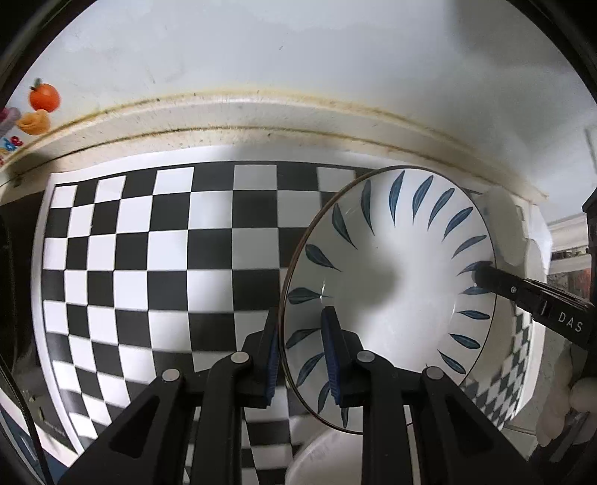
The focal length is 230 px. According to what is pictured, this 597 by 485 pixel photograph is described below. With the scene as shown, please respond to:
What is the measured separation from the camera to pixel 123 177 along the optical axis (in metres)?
0.189

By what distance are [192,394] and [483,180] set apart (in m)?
0.488

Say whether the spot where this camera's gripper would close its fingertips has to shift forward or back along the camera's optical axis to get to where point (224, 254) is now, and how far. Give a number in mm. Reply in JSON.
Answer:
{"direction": "forward", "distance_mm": 72}

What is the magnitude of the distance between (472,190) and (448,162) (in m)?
0.071

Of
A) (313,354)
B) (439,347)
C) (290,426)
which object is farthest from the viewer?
(290,426)

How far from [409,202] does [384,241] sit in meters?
0.034

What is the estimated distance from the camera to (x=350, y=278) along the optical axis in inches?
5.52

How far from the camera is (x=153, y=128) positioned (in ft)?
0.635

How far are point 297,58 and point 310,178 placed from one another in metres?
0.127

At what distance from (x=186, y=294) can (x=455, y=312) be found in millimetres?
237

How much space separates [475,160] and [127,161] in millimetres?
490

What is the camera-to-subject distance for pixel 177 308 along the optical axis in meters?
0.186

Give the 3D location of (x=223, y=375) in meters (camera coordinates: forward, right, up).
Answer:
(0.066, -0.026, -0.041)

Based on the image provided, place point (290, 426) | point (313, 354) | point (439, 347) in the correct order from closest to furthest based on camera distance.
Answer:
point (313, 354) < point (439, 347) < point (290, 426)

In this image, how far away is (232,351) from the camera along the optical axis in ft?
0.624

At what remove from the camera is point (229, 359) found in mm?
75

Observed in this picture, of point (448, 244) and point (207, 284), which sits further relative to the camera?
point (207, 284)

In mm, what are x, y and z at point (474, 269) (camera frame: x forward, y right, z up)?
(146, 141, -13)

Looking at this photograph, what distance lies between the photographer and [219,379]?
63 mm

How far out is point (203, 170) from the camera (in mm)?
210

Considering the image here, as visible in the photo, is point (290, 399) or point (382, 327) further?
point (290, 399)

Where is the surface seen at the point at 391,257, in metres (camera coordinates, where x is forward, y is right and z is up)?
(0.146, 0.062, -0.003)

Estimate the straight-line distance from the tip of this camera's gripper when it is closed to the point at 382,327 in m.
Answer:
0.061

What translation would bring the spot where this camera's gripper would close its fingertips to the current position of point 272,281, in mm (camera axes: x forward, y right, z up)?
(77, -27, 9)

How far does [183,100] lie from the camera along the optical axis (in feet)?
0.565

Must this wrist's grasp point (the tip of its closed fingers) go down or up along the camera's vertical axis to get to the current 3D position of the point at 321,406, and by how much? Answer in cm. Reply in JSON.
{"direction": "down", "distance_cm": 6.3}

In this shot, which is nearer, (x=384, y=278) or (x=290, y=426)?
(x=384, y=278)
